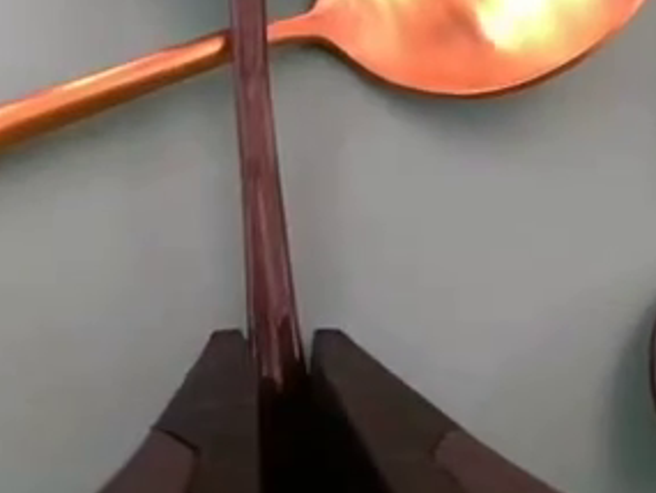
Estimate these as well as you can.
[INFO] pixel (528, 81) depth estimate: 12 cm
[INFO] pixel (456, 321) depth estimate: 12 cm
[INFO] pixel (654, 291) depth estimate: 13 cm
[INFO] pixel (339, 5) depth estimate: 12 cm
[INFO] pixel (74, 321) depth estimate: 11 cm
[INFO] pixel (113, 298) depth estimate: 11 cm
